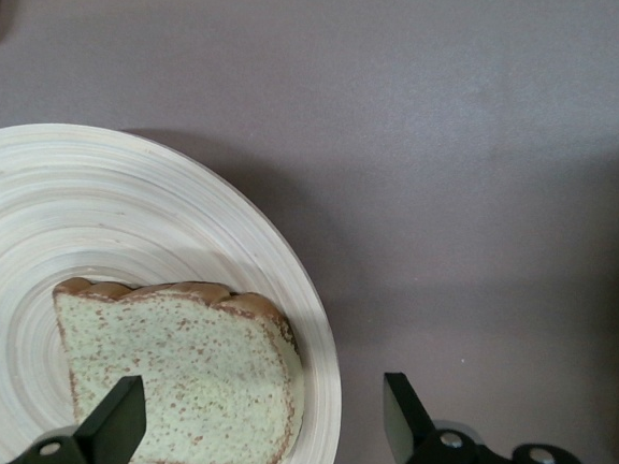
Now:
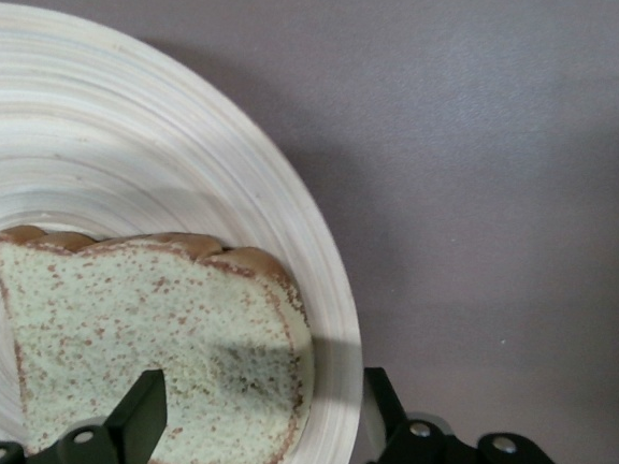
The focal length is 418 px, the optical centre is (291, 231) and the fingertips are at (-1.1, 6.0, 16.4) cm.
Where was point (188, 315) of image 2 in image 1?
[205, 347]
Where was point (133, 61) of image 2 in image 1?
[159, 160]
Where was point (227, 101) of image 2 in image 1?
[229, 188]
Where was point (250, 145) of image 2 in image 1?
[248, 219]
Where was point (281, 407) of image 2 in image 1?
[278, 418]
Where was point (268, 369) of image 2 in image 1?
[268, 388]
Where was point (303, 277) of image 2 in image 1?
[293, 316]
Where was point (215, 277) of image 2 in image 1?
[224, 318]
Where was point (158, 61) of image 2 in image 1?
[178, 161]
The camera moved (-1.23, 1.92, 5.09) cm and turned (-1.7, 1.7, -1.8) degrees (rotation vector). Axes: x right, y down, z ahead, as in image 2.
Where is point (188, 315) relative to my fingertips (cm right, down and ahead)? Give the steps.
Match in image 1: (205, 347)
Lens distortion: small
With the camera's turn undone = (205, 347) rotated by (1.7, -1.7, 1.8) degrees = (189, 332)
Disparity in y = 332 − 315 = 17 px
Pixels from centre = 332 − 231 = 101 px
Depth = (focal length × move down − pixels from centre × move ahead) / disparity = (418 × 1.92 − 101 × 5.09) / 17 = (802.56 − 514.09) / 17 = 288.47 / 17 = 17.0 cm
Right of the camera = (x − centre x) × depth / focal length = (188 − 291) × 17.0 / 418 = -4.2 cm
Down from the camera = (y − centre y) × depth / focal length = (315 − 231) × 17.0 / 418 = 3.4 cm
From the fingertips = (right, down, depth) − fingertips = (-4.2, 3.4, 17.0) − (-1.1, 6.0, 16.4) = (-3.1, -2.6, 0.6) cm
Is that point where the fingertips would close? no
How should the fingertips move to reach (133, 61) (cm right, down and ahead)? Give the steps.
Match in image 1: (159, 160)
Lens distortion: small
With the camera's turn undone = (159, 160) rotated by (1.7, -1.7, 1.8) degrees = (147, 142)
Disparity in y = 142 − 61 = 81 px
Pixels from centre = 142 − 231 = -89 px
Depth = (focal length × move down − pixels from centre × move ahead) / disparity = (418 × 1.92 − (-89) × 5.09) / 81 = (802.56 − (-453.01)) / 81 = 1255.57 / 81 = 15.5 cm
Right of the camera = (x − centre x) × depth / focal length = (133 − 291) × 15.5 / 418 = -5.9 cm
Down from the camera = (y − centre y) × depth / focal length = (61 − 231) × 15.5 / 418 = -6.3 cm
From the fingertips = (right, down, depth) − fingertips = (-5.9, -6.3, 15.5) − (-1.1, 6.0, 16.4) = (-4.8, -12.3, -0.9) cm
Is that point where the fingertips would close? no
